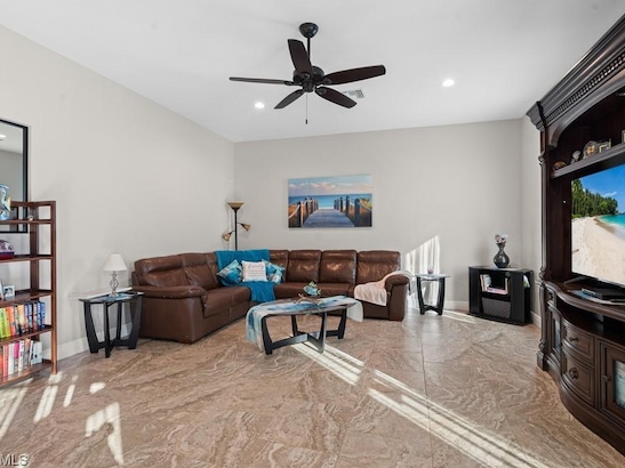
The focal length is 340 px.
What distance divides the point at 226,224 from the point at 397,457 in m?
5.10

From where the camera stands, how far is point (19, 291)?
9.75ft

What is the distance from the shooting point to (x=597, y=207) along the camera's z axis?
102 inches

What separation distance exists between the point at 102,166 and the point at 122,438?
2904mm

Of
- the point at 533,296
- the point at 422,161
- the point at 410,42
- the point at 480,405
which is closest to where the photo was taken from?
the point at 480,405

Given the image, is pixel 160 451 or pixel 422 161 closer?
pixel 160 451

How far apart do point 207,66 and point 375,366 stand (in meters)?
3.38

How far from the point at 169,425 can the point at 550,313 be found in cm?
309

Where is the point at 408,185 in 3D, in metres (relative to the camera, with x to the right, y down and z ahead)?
(1.59, -0.81, 5.65)

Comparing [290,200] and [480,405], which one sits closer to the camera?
[480,405]

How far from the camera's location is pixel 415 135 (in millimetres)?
5610

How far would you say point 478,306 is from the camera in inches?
194

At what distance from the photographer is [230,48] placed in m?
3.15

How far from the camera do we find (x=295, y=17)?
2.69 m

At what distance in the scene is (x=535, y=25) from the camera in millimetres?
2771

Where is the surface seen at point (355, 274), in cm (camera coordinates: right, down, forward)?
(70, 65, 552)

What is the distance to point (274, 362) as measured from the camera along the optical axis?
10.6ft

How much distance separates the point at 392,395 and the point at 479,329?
2278 mm

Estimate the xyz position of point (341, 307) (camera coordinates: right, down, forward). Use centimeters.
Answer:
(30, 77, 362)

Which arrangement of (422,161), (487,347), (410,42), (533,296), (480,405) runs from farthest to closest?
(422,161) → (533,296) → (487,347) → (410,42) → (480,405)

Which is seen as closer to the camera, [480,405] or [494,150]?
[480,405]

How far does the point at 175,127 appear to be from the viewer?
16.3 ft

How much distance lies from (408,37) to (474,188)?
122 inches
